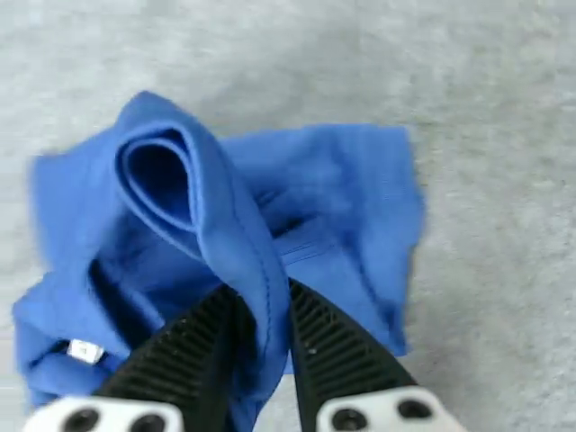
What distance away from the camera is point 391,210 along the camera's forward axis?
0.194 metres

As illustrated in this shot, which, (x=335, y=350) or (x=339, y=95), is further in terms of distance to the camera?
(x=339, y=95)

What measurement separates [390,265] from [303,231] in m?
0.046

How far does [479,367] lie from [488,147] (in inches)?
4.80

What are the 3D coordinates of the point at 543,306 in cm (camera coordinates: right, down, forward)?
(14.5, 5.2, 22.4)

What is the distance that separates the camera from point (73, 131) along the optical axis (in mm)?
197

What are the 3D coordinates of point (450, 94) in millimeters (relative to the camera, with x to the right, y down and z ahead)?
(84, -57, 200)

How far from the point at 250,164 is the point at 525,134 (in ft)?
0.457

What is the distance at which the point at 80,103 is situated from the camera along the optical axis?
19.5cm

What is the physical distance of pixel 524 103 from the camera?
20.3 cm

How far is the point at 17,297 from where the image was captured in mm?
211

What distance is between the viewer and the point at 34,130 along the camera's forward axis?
197 mm

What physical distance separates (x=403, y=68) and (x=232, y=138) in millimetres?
88

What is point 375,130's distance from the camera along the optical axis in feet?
0.639

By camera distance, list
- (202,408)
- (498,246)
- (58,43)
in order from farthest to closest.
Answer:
(498,246) → (58,43) → (202,408)

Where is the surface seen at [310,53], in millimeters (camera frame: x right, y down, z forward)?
(15, -74, 194)

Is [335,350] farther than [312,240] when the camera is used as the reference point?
No

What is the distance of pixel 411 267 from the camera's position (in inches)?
8.51

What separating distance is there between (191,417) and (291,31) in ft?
0.556

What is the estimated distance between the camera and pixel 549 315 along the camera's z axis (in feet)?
0.738

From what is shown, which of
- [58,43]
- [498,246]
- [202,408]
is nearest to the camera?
[202,408]

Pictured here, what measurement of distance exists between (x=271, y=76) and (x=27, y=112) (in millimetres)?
117
